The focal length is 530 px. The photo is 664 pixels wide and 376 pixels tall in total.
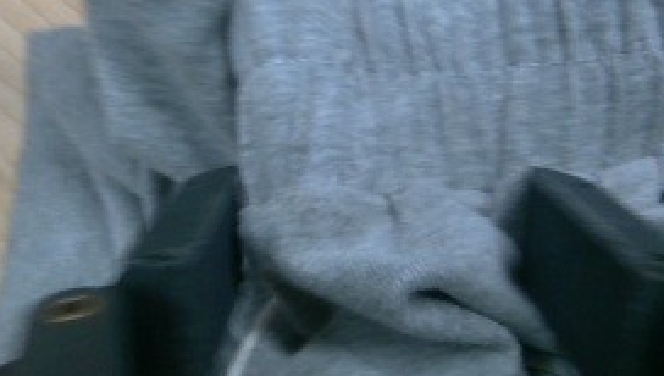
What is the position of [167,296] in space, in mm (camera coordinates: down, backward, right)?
(14, -68, -21)

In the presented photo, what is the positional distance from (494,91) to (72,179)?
5.08 inches

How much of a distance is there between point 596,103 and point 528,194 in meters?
0.031

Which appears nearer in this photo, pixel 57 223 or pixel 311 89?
pixel 311 89

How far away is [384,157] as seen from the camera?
0.331 ft

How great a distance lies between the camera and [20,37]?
0.654 ft

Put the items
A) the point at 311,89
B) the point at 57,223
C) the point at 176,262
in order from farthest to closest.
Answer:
the point at 57,223 > the point at 311,89 > the point at 176,262

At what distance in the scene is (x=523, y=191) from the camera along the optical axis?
0.314ft

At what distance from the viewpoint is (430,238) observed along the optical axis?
9.0 cm

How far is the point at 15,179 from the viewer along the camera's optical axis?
170mm

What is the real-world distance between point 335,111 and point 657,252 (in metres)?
0.057

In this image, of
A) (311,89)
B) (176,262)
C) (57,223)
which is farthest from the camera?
(57,223)

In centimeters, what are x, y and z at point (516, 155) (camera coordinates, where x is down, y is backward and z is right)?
(-0.7, -10.8, 3.8)

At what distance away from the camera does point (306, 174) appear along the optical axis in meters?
0.094

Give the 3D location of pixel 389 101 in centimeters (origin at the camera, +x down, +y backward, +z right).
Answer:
(-1.7, -10.6, 1.2)

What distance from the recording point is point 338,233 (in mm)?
90

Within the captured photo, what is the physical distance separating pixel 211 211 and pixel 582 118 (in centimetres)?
7.8

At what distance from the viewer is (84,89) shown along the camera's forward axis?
170mm

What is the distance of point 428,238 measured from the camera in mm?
90

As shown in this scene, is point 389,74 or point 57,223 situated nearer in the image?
point 389,74

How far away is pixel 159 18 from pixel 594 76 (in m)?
0.089
